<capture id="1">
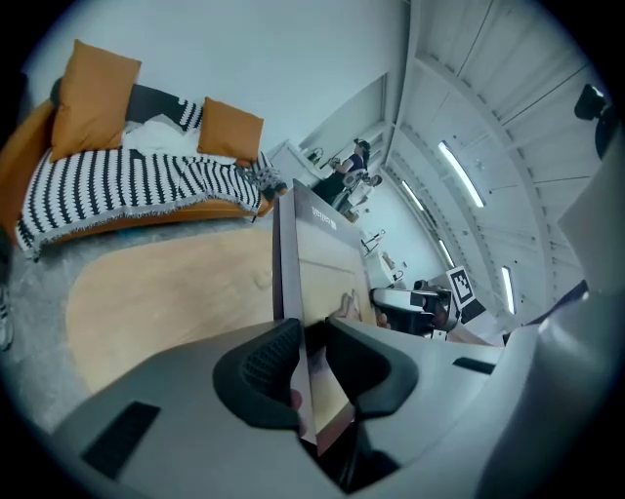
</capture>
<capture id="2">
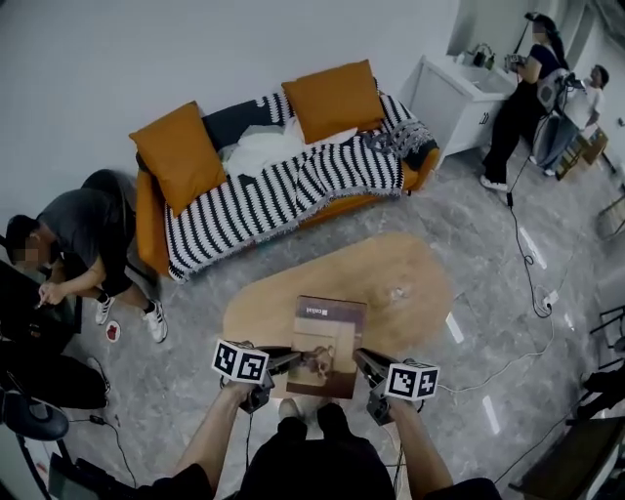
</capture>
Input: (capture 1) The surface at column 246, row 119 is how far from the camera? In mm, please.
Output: I'd say 923 mm.
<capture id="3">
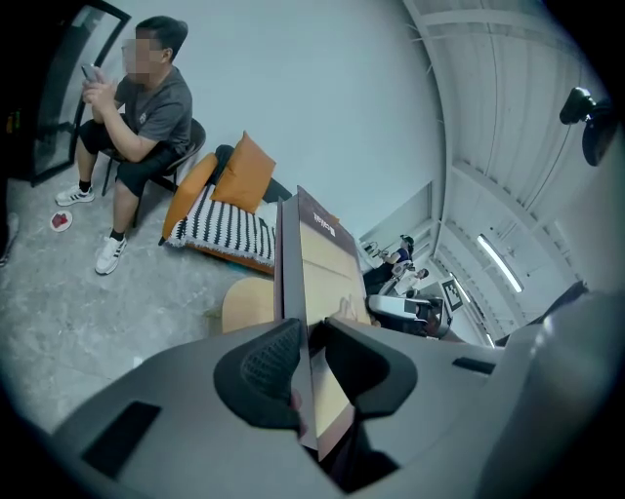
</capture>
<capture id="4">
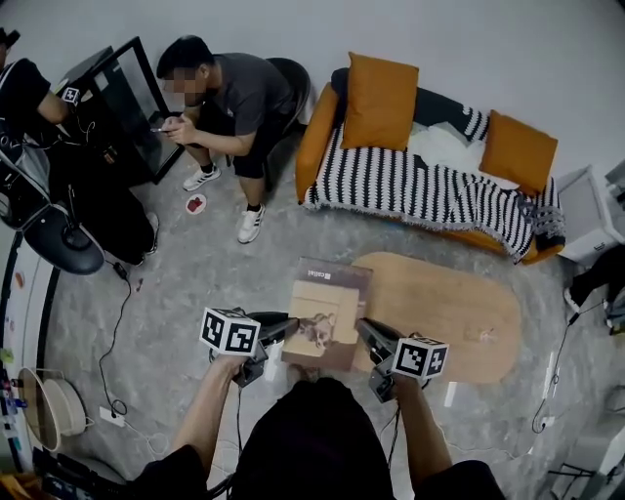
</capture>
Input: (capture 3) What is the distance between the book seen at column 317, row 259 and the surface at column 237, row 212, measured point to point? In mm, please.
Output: roughly 1090 mm
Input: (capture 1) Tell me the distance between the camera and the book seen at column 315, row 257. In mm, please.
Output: 123 mm.
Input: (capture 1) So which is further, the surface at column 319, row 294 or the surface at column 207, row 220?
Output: Probably the surface at column 207, row 220.
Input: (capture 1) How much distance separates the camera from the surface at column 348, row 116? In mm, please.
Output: Roughly 2009 mm from the viewpoint.
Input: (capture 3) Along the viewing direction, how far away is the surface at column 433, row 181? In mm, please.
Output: Depth: 2163 mm.
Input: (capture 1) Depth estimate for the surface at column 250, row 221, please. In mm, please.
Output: The camera is 1501 mm from the surface at column 250, row 221.
